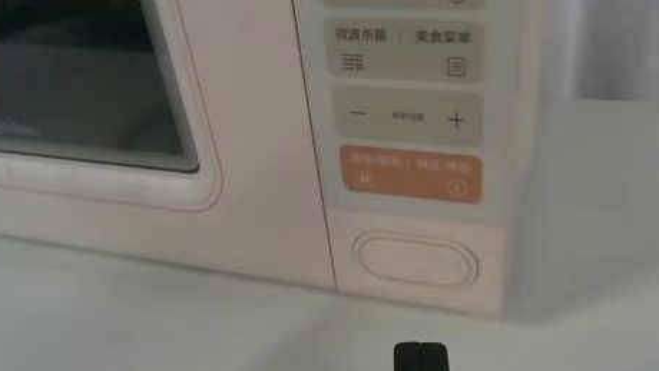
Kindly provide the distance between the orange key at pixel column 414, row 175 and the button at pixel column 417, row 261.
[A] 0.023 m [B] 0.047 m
B
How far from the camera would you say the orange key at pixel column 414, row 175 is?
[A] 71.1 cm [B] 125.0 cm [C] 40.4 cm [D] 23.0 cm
D
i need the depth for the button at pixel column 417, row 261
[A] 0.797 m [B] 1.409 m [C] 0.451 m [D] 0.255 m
D
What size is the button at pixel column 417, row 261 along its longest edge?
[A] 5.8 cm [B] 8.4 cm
A
